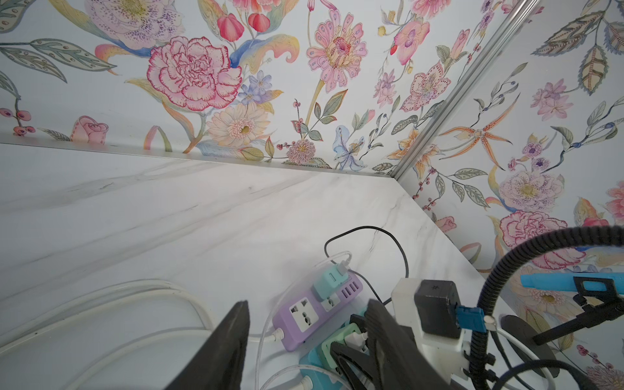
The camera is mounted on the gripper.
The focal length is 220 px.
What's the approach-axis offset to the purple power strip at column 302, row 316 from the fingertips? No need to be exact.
13 cm

